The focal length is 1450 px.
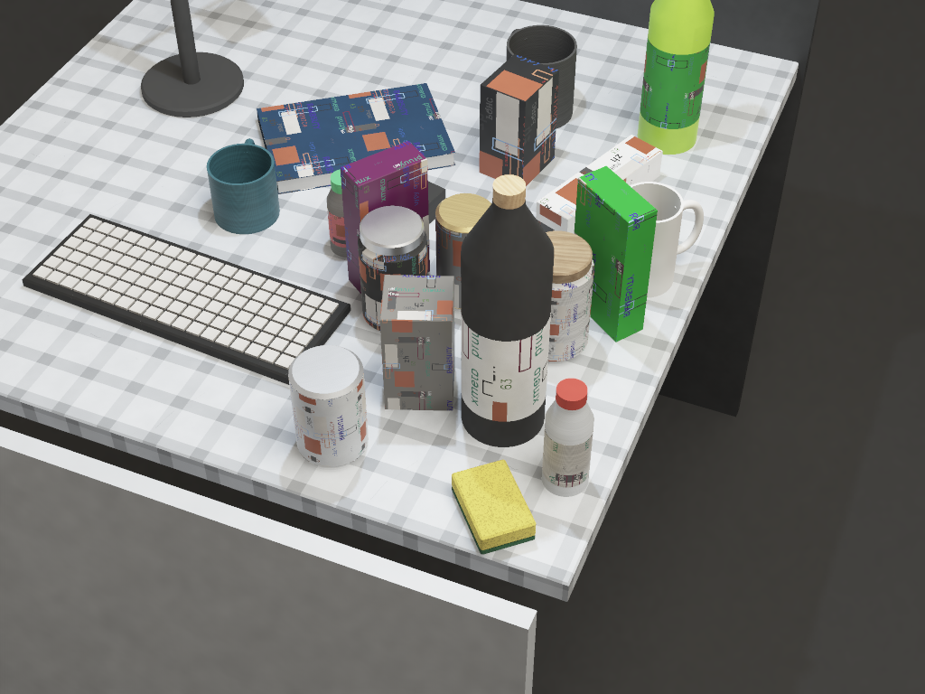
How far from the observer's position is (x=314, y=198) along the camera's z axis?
5.855 ft

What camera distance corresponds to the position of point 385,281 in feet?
4.865

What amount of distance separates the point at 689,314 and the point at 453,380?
0.294 m

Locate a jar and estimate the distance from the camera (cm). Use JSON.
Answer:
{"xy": [388, 253], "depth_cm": 153.1}

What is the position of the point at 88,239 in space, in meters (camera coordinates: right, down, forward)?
(-0.439, -0.127, 1.706)

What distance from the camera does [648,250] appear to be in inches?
60.38

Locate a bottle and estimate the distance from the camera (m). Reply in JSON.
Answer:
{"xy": [505, 320], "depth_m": 1.371}

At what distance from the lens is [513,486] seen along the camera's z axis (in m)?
1.431

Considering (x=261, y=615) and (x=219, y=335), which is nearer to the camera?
(x=261, y=615)

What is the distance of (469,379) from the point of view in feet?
4.776

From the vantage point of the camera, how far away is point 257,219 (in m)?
1.726

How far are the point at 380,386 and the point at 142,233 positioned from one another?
0.374 metres

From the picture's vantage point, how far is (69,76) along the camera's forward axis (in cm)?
196.7

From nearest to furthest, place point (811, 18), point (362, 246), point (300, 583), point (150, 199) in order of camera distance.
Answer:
point (300, 583) < point (362, 246) < point (150, 199) < point (811, 18)

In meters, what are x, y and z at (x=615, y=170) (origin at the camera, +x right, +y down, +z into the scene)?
(0.185, -0.214, 1.758)

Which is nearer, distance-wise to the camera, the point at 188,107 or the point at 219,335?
the point at 219,335

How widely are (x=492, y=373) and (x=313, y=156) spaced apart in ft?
1.681

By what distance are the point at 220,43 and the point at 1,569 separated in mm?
846

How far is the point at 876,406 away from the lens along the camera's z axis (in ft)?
8.250
